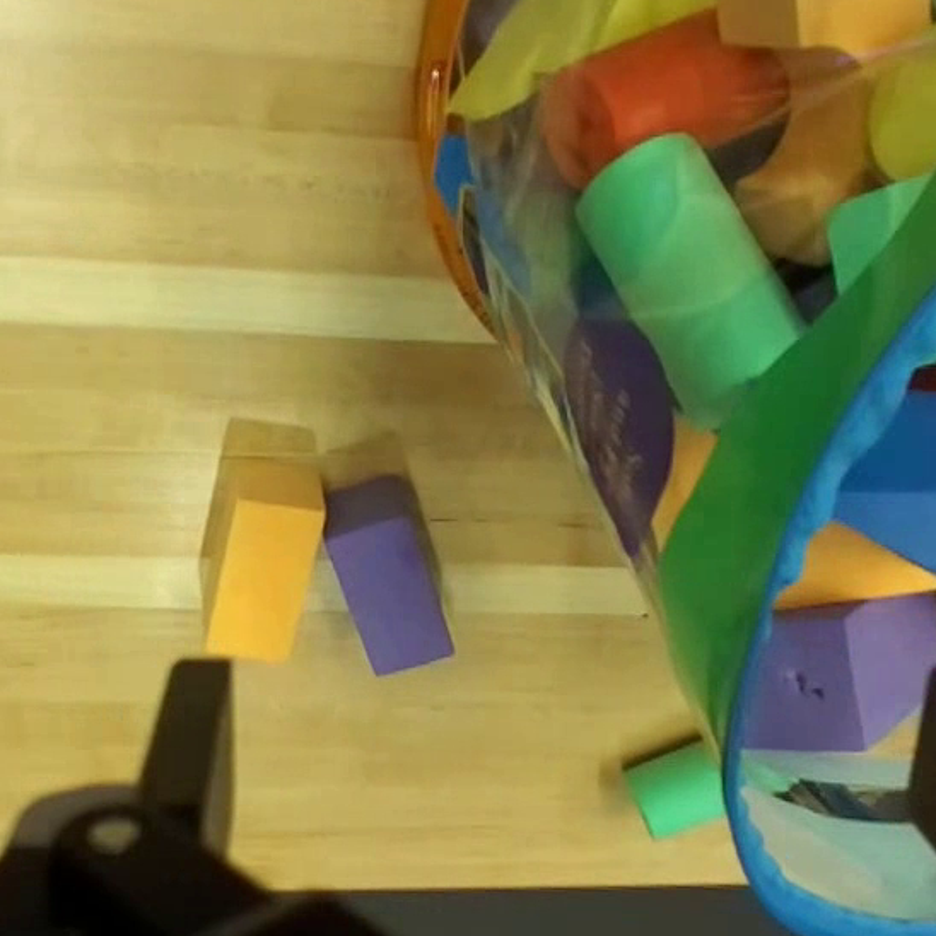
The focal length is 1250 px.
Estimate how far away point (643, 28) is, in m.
0.364
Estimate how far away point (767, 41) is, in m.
0.319
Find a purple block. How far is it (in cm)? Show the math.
Location: (374, 526)
Opposite edges: (361, 484), (407, 668)
Size in the image = √((407 - 361)² + (668 - 484)²) = 190 px
True size ≈ 8.2 cm
Distance = focal length × true size / size in the image = 1250 × 8.2 / 190 = 53.9 cm
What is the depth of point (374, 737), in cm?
60.2
